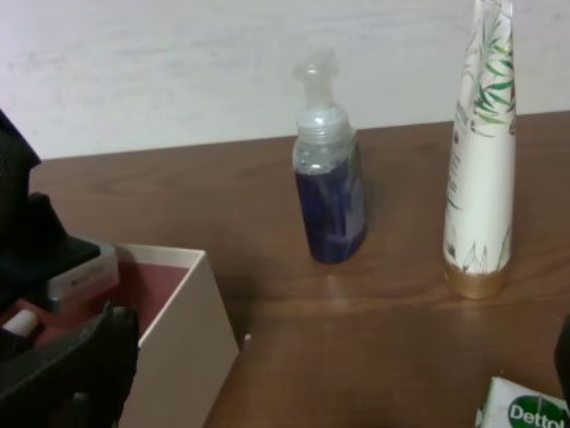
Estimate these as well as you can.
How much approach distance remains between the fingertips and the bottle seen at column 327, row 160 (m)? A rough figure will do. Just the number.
0.23
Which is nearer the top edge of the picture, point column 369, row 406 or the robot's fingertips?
the robot's fingertips
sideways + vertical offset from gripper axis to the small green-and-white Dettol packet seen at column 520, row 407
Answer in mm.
right by 89 / down by 120
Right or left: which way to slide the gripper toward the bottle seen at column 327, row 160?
left
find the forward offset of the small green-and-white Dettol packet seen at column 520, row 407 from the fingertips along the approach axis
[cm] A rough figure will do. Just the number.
8
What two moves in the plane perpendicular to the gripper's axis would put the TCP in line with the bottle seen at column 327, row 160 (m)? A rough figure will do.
left by 0.02 / down by 0.04
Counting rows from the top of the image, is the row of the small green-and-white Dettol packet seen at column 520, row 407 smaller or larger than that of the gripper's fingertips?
larger
